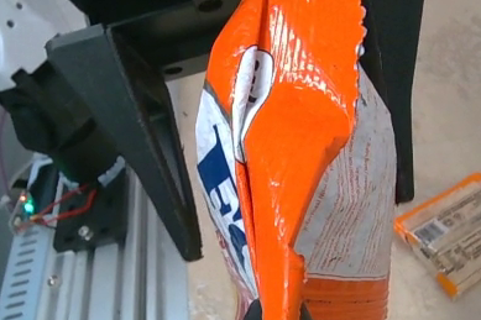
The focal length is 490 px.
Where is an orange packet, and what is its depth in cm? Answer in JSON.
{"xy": [294, 129], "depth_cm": 7.3}
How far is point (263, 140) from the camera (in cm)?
7.5
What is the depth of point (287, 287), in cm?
6.7
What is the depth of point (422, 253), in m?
0.38
